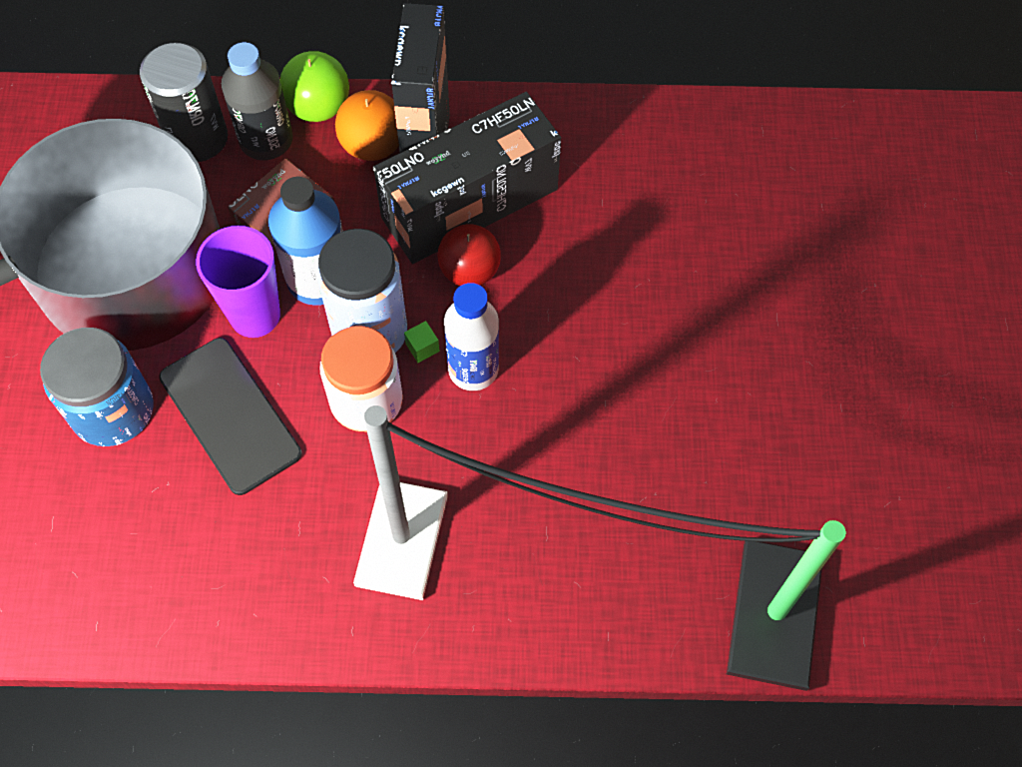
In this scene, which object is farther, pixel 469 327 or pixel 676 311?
pixel 676 311

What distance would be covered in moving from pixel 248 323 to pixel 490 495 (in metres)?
0.291

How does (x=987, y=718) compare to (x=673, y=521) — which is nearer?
(x=673, y=521)

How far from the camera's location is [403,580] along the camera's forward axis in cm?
119.0

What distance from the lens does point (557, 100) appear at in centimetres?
143.7

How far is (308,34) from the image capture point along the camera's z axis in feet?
8.447

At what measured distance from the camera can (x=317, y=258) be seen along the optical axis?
4.091ft

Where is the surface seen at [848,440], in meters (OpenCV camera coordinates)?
(0.327, 0.056, 1.268)

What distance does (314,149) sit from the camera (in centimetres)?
140.7

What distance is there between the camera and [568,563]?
1213 mm

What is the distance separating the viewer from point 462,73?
2537 mm

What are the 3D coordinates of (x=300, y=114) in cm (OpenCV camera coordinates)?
(-22.3, -28.5, 138.8)

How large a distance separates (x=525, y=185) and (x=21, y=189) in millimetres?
497

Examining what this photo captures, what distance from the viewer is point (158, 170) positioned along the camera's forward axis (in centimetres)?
134.6

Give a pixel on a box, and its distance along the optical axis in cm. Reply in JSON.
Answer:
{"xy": [468, 175], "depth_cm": 128.1}

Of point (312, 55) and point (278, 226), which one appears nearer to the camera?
point (278, 226)

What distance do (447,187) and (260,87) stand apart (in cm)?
21.8

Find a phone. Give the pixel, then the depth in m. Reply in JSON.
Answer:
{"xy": [230, 415], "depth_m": 1.265}

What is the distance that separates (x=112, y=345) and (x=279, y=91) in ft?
1.065
